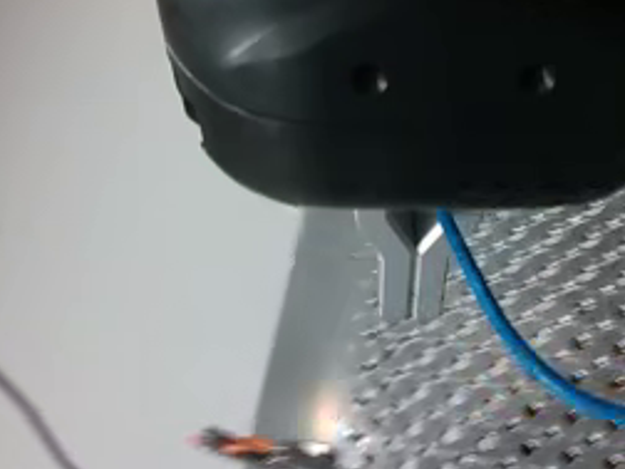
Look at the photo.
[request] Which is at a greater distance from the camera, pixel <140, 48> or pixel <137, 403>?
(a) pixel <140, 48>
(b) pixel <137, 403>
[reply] a
